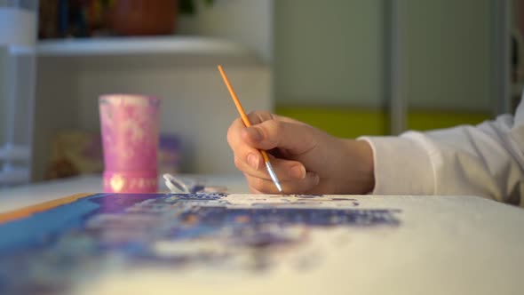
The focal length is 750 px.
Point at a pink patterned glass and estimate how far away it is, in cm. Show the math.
Location: (130, 142)
Edge pixels: (128, 94), (131, 192)
Size in pixels = √((131 − 128)² + (192 − 94)²) = 98 px
Physical size ≈ 10.6 cm
Depth = focal length × physical size / size in pixels = 750 × 10.6 / 98 = 81.1 cm
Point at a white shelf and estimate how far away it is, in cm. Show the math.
Location: (139, 47)
Edge pixels: (36, 47), (250, 51)
Size in pixels = √((250 − 36)² + (51 − 47)²) = 214 px
Physical size ≈ 39.1 cm
Depth = focal length × physical size / size in pixels = 750 × 39.1 / 214 = 137.0 cm
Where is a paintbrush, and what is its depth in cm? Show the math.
Location: (248, 125)
Edge pixels: (218, 65), (281, 192)
Size in pixels = √((281 − 218)² + (192 − 65)²) = 142 px
Physical size ≈ 13.5 cm
Depth = focal length × physical size / size in pixels = 750 × 13.5 / 142 = 71.3 cm
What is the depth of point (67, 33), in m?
1.560
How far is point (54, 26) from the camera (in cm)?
153.5
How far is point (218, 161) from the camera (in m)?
1.621
